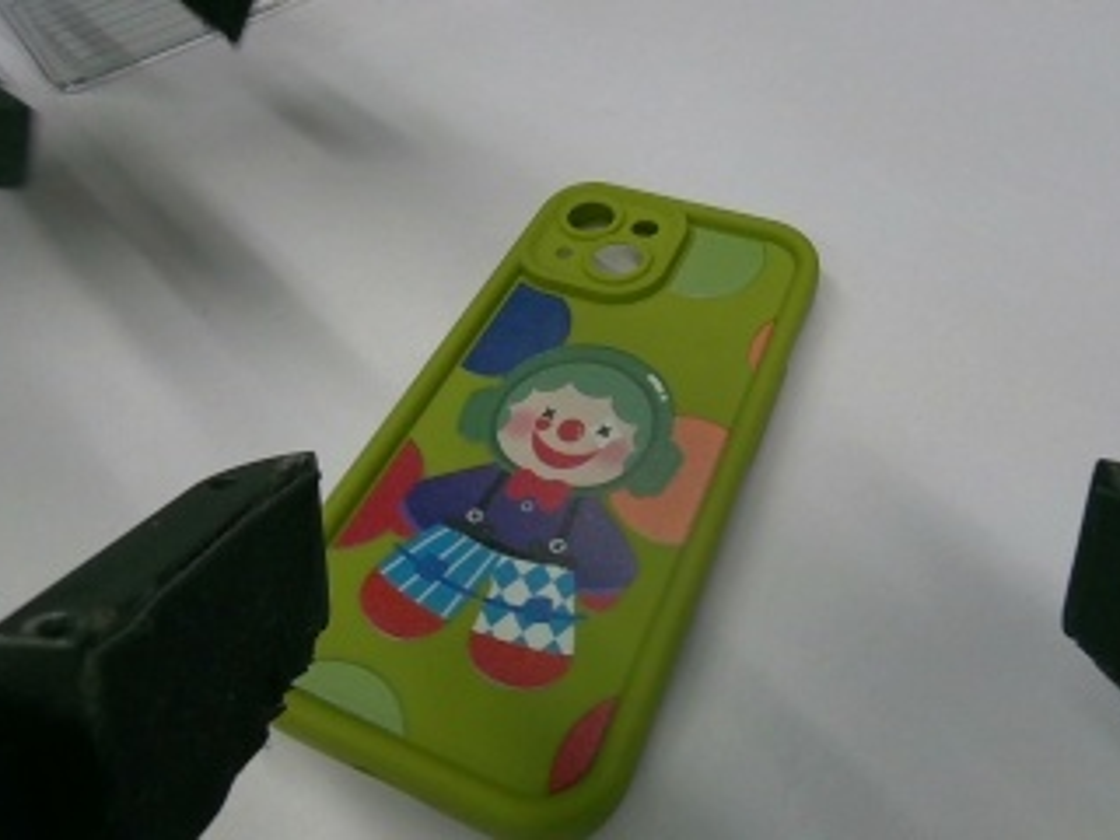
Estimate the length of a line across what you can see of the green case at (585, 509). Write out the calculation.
Physical size ≈ 7.4 cm
Opposite edges: (380, 431), (707, 556)
Size in pixels = √((707 - 380)² + (556 - 431)²) = 350 px
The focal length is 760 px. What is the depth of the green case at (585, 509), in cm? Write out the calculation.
Distance from the camera = focal length × physical size / size in pixels = 760 × 7.4 / 350 = 16.1 cm
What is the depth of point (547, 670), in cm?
13.2
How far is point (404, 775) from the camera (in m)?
0.124
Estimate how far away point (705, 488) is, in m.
0.153
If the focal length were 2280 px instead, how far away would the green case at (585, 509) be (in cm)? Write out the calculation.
Distance from the camera = focal length × physical size / size in pixels = 2280 × 7.4 / 350 = 48.2 cm
